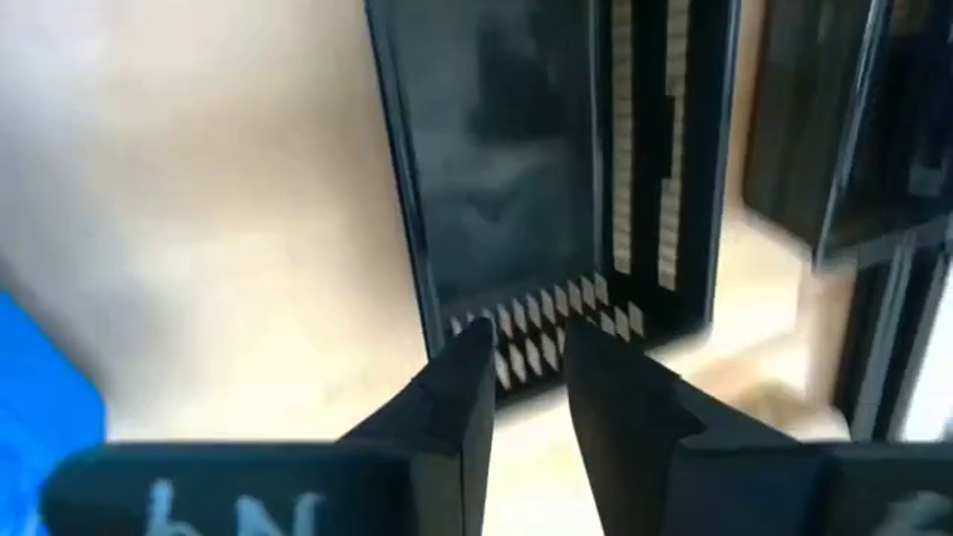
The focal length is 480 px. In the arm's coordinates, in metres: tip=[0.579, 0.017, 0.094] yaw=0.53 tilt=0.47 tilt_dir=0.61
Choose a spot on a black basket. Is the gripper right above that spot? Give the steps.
Black basket: pixel (849, 209)
Going straight down, the gripper lands at: (395, 244)
Gap right in the picture ≈ 0.271 m
Gap up in the picture ≈ -0.004 m
Picture right, in the arm's axes = (cos(yaw), sin(yaw)) = (cos(0.53), sin(0.53)) = (0.863, 0.506)
Picture up, in the arm's axes = (-sin(yaw), cos(yaw)) = (-0.506, 0.863)
Move = gap right × picture right + gap up × picture up = 0.271 × (0.863, 0.506) + (-0.004) × (-0.506, 0.863) = (0.236, 0.134) m
Goal = tip + move = (0.579, 0.017) + (0.236, 0.134) = (0.815, 0.151) m
Distance to move = √(0.236² + 0.134²) = 0.271 m
Lined up (within 0.02 m)? 0.271 ≥ 0.02, so no
